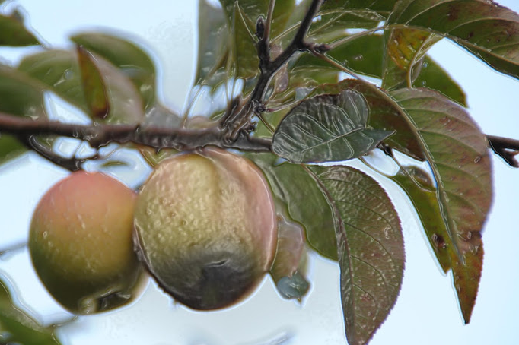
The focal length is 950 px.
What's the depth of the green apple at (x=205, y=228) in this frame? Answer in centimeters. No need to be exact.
37 cm
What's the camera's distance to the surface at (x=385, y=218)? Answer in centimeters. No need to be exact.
38 cm
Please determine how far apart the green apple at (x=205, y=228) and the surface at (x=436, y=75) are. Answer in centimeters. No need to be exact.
16 cm
